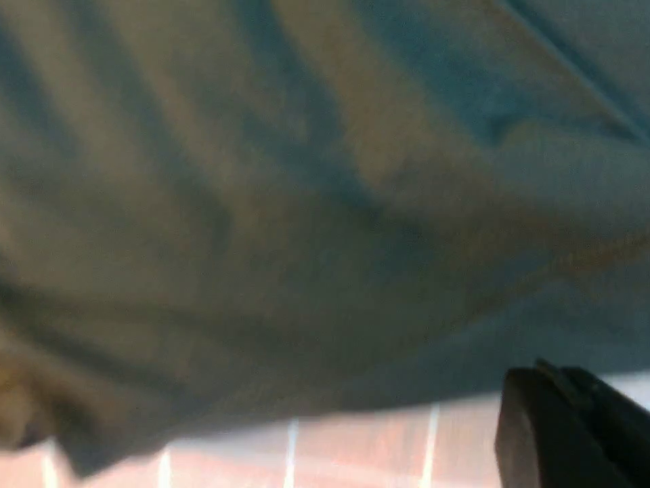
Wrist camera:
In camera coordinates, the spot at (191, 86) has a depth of 199 mm.
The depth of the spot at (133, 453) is 232 mm.
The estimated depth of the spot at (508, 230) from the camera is 190 mm.
